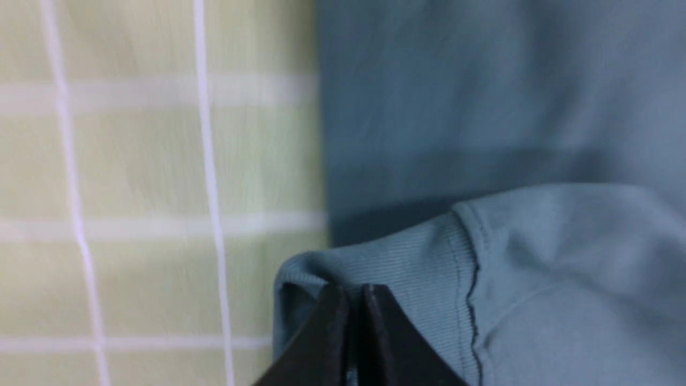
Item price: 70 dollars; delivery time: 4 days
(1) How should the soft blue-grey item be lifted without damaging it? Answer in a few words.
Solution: Pinch firmly, lift slowly
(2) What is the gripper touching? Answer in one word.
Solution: Fabric
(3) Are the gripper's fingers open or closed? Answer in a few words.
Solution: Closed, or nearly so
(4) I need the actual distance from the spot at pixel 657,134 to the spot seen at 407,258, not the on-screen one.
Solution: 79 mm
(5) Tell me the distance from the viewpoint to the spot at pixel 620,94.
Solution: 136 mm
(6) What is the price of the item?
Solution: The item's price is 70 dollars.
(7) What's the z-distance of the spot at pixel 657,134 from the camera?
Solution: 138 mm
